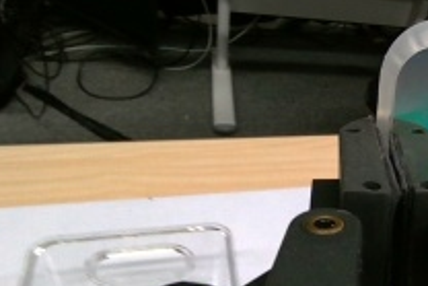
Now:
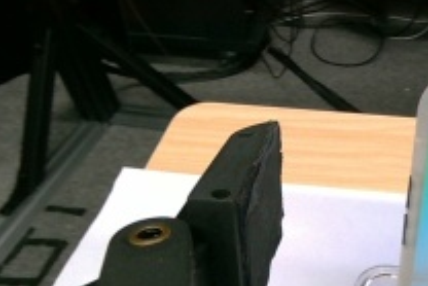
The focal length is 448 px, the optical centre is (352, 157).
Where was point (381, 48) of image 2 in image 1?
[156, 79]
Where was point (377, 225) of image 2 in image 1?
[93, 224]
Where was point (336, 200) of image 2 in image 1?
[58, 211]
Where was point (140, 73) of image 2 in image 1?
out of view
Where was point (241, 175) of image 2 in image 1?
on the gripper
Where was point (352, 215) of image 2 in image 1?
[72, 220]
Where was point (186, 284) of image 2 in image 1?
on the gripper
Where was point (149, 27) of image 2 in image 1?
out of view
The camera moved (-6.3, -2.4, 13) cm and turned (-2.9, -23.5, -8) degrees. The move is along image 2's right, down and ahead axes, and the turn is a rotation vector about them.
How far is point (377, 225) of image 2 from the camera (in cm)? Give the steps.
Same point in image 1: (93, 224)
Lens distortion: small
Without the rotation = (93, 224) rotated by (2.9, 23.5, 8) degrees = (297, 174)
Parallax in x = 297 − 377 = -80 px
Pixels from centre = 297 − 352 = -55 px
Depth = (focal length × move right − pixels from centre × move ahead) / parallax = (448 × (-6.3) − (-55) × 13) / (-80) = (-2822.4 − (-715)) / (-80) = -2107.4 / (-80) = 26.3 cm
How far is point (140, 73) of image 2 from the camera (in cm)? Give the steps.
Same point in image 1: out of view, so can't triangulate
Estimated depth ≈ 114.5 cm
